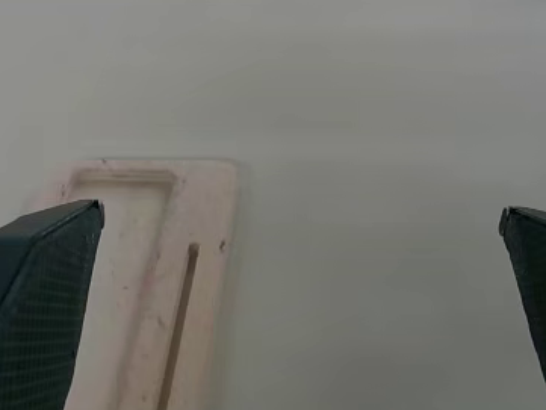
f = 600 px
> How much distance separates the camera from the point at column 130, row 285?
15.6 cm
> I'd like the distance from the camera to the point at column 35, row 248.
7.3 cm
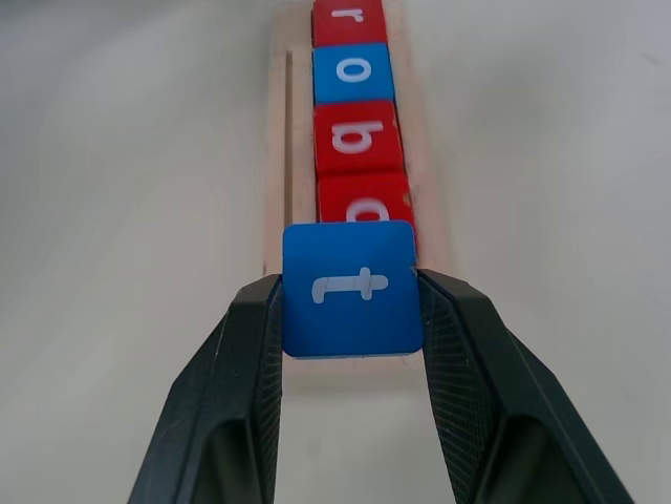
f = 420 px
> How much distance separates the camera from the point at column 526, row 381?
6.1 cm
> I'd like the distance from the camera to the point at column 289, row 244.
10.0 cm
